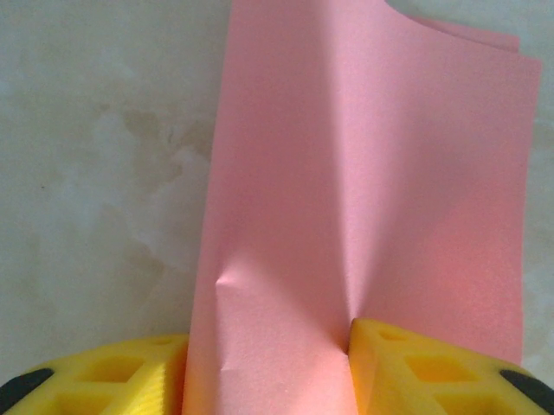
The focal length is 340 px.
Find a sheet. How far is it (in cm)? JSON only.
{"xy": [363, 173], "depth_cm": 9.2}
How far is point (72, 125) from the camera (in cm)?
8.6
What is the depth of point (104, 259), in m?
0.086
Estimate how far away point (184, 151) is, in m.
0.089
